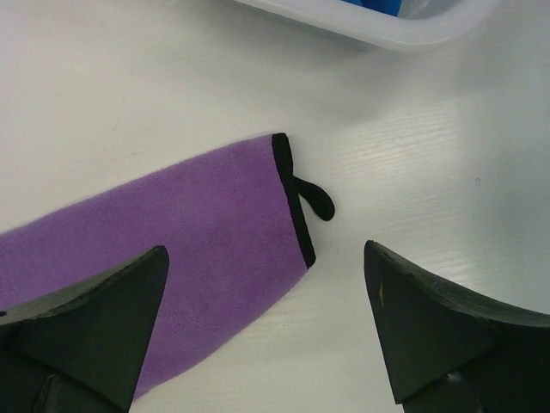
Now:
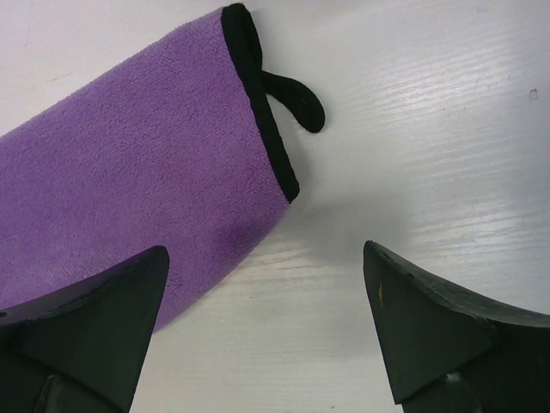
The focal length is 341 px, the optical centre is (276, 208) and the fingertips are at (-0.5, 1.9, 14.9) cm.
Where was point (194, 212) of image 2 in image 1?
[233, 272]
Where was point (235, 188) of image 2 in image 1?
[270, 257]
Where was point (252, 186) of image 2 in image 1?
[283, 257]
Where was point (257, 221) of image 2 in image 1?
[284, 282]
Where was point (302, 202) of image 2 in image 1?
[317, 269]
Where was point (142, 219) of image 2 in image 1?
[189, 275]
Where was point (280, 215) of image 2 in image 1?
[301, 278]
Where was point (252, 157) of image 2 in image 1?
[285, 236]
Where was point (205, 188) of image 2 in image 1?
[244, 255]
